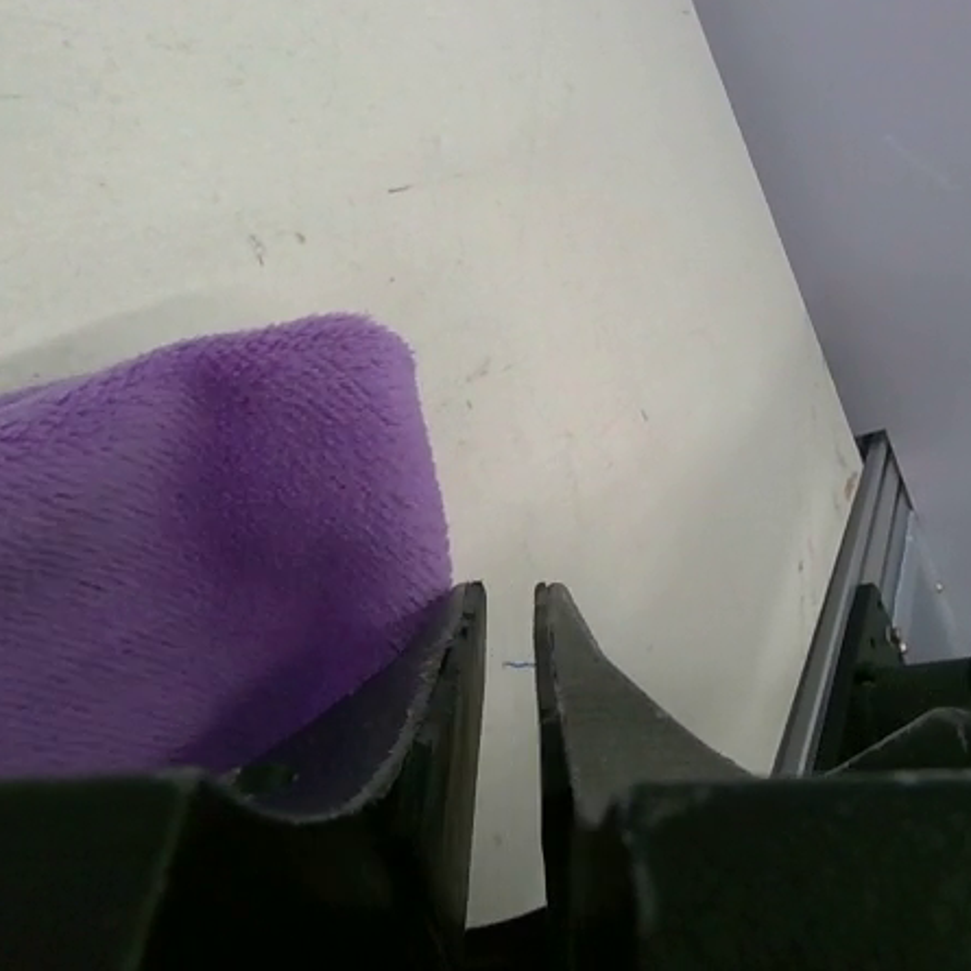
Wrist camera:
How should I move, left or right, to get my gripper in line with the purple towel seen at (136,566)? left
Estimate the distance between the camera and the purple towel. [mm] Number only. 130
